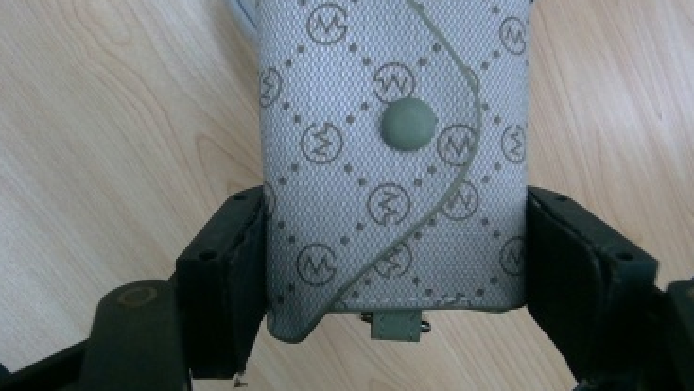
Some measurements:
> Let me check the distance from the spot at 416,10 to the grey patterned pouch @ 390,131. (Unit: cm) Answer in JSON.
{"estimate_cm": 2.4}
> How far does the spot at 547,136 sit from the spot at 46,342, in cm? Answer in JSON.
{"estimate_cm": 30.8}
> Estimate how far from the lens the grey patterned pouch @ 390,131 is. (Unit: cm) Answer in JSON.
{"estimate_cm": 7.7}
